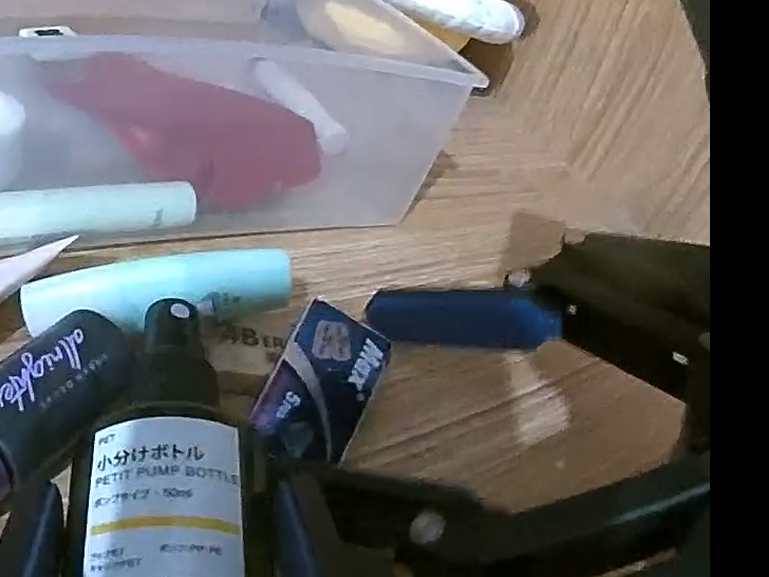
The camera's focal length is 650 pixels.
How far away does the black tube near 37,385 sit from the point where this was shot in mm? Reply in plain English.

The black tube near 37,385 lies at roughly 124 millimeters from the camera.

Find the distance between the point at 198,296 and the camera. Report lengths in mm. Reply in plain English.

From the viewpoint of this photo, the point at 198,296 is 162 millimeters away.

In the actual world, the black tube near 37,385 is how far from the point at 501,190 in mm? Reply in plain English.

A string stretched from the black tube near 37,385 to the point at 501,190 would measure 278 millimeters.

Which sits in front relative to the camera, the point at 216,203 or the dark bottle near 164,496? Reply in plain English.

Of the point at 216,203 and the dark bottle near 164,496, the one in front from the camera's view is the dark bottle near 164,496.

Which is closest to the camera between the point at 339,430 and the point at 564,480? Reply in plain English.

The point at 339,430 and the point at 564,480 differ in depth, and the closer of them is the point at 339,430.

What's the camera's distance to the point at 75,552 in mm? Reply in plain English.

The estimated depth of the point at 75,552 from the camera is 95 millimeters.

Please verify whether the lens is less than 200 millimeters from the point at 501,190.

No

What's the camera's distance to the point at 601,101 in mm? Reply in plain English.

From the lens, the point at 601,101 is about 397 millimeters away.

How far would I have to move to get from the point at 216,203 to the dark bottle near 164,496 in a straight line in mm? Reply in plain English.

The real-world distance between the point at 216,203 and the dark bottle near 164,496 is approximately 129 millimeters.

